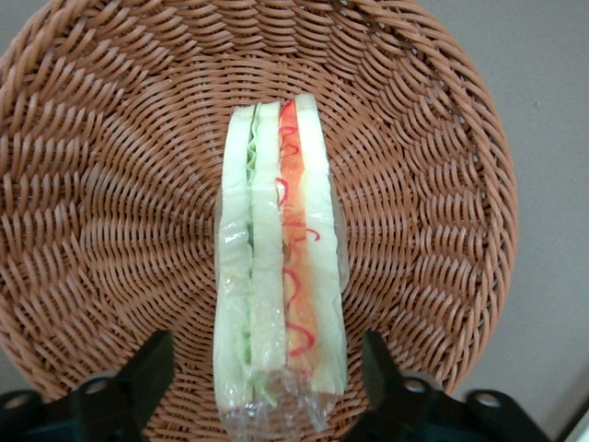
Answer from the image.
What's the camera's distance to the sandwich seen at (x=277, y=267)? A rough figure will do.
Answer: It's 14 centimetres away.
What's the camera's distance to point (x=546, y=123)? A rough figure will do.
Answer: It's 23 centimetres away.
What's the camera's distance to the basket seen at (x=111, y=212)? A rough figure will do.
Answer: It's 23 centimetres away.
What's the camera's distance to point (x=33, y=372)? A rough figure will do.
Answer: It's 20 centimetres away.
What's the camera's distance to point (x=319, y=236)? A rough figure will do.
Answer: It's 15 centimetres away.
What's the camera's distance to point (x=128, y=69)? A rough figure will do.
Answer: It's 20 centimetres away.
